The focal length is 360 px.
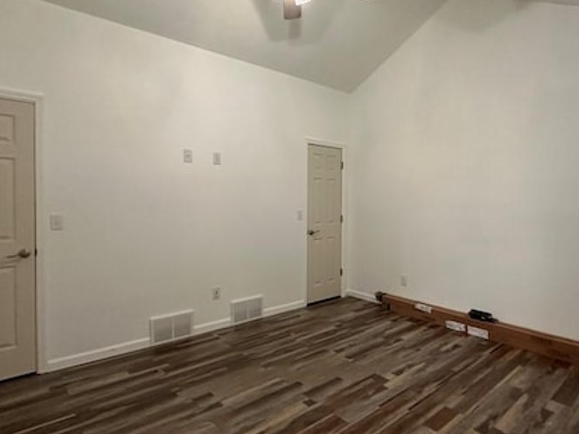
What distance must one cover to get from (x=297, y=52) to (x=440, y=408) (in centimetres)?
377

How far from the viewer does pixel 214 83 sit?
385 centimetres

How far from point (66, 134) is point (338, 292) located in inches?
147

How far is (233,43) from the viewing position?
12.3ft

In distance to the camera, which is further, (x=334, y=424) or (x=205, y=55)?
(x=205, y=55)

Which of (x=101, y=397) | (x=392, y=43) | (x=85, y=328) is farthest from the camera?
(x=392, y=43)

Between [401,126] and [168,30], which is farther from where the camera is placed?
[401,126]

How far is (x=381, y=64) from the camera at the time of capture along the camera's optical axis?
4674 millimetres

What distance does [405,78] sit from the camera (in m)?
4.41

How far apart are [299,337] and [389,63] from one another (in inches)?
143

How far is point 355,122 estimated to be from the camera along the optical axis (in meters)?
5.08

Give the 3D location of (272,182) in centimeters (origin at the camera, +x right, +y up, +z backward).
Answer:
(-17, 44, -439)

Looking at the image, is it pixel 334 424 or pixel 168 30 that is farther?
pixel 168 30

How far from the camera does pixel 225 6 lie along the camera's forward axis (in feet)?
10.9

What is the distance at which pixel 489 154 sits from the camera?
3.64 meters

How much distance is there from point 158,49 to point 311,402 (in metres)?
3.38

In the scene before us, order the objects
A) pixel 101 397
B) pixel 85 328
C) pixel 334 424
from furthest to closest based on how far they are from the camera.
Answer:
1. pixel 85 328
2. pixel 101 397
3. pixel 334 424

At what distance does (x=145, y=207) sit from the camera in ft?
11.6

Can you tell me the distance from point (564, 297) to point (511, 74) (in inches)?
90.2

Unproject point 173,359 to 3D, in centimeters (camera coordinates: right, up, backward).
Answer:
(-100, -127, -337)

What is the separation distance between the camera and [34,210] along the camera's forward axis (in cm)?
310

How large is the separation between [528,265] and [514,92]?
1787 millimetres

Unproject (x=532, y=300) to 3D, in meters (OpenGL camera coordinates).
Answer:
(2.46, -0.84, -3.35)
